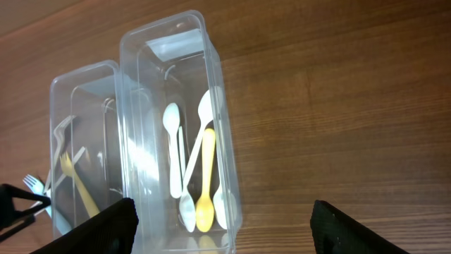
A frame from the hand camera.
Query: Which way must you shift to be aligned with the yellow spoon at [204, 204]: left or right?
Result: Left
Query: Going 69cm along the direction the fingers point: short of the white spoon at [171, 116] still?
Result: No
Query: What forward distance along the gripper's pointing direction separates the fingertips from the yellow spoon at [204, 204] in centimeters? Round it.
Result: 20cm
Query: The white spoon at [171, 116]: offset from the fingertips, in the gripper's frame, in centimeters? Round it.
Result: Left: 9cm / down: 7cm / forward: 29cm
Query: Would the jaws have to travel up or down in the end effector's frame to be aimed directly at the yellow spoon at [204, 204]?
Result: Down
